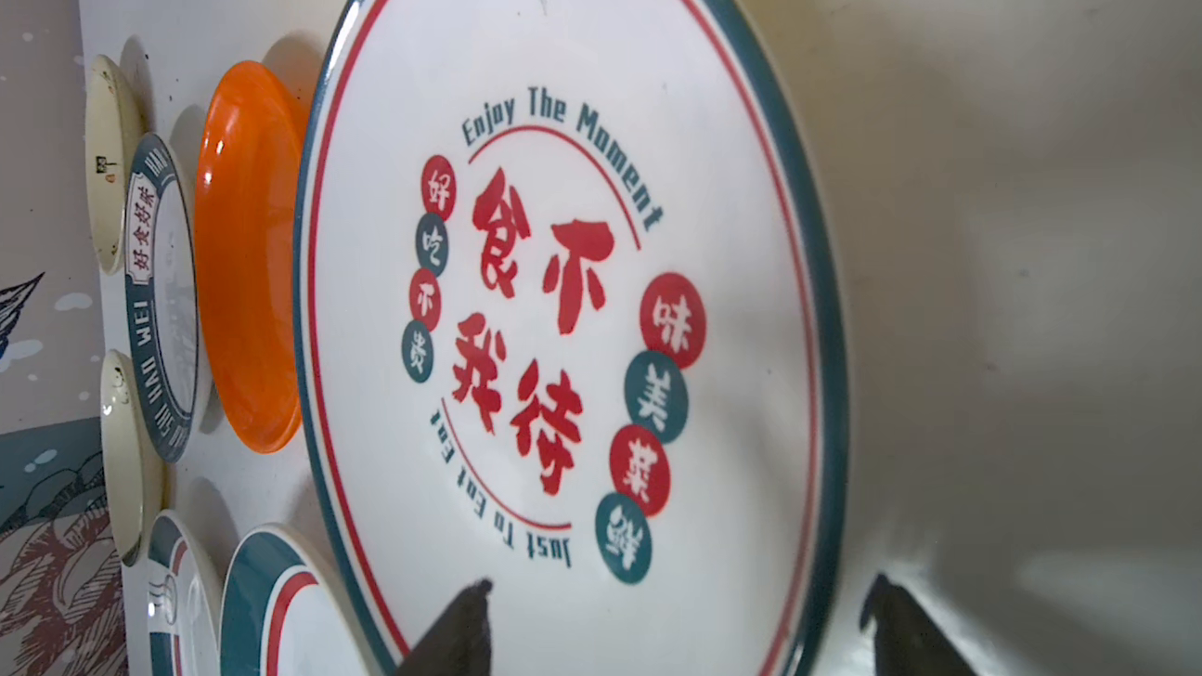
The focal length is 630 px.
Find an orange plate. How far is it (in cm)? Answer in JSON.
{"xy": [250, 155], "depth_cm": 28.4}
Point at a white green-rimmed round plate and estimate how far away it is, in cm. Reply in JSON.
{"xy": [572, 364], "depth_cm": 15.1}
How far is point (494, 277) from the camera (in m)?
0.171
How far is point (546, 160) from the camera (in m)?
0.153
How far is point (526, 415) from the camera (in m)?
0.164
